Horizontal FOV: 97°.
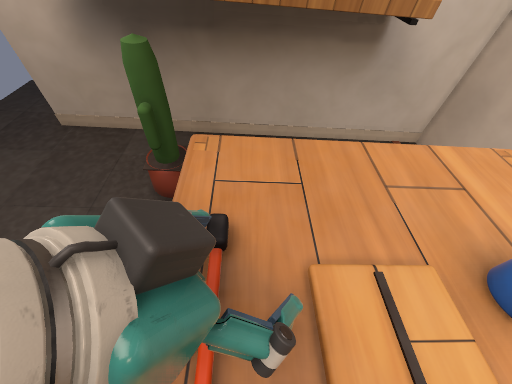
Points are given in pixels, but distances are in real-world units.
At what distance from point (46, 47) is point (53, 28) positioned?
0.151m

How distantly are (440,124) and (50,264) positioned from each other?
2.398m

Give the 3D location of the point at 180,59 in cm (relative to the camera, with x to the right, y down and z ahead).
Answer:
(-50.9, -89.4, 151.9)

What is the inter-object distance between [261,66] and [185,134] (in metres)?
0.814

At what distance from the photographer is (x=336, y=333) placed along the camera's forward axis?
0.181m

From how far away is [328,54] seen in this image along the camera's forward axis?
1514 mm

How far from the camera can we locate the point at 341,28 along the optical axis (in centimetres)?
140.6

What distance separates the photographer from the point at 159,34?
4.627ft

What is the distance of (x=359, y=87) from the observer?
1.686 m

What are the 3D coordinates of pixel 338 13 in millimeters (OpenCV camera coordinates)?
(494, -1069, 1349)

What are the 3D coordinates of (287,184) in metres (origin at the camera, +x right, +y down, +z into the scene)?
(0.043, -0.010, 0.307)

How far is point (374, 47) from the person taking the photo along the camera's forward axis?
148.8 cm

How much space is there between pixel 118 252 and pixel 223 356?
0.151 m

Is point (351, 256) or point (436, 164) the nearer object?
point (351, 256)

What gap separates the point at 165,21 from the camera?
1.361 meters

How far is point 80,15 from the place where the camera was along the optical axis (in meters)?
1.332

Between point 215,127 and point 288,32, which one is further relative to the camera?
point 215,127

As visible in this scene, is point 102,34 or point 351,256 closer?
point 351,256

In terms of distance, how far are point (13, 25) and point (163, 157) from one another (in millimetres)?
1248

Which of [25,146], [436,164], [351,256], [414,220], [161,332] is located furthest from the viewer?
[25,146]

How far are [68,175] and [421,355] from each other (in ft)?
6.361

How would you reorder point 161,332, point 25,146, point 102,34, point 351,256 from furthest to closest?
point 25,146
point 102,34
point 351,256
point 161,332

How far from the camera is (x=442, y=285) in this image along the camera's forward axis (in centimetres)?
21.4
